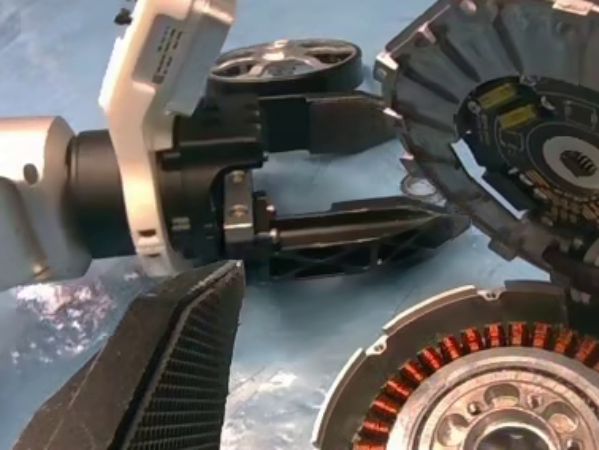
1. Range to the surface at (544, 382) (meters)? Roughly is fine.
0.15
2. What's the camera depth reading for the surface at (427, 76) (meters)? Roughly is fine.
0.13
3. Compute the depth of the surface at (130, 140) in camera coordinates. Measure in meters. Roughly is fine.
0.21
4. Need depth of the surface at (38, 125) from the camera. Measure in meters. Roughly is fine.
0.23
5. Need depth of the surface at (194, 7) from the camera. Measure in meters. Roughly is fine.
0.19
6. What's the camera depth reading for the surface at (118, 122) (meters)? Roughly is fine.
0.21
7. Estimate the real-world distance between the surface at (194, 7) and the surface at (544, 382). Measure in meters. Roughly is fine.
0.15
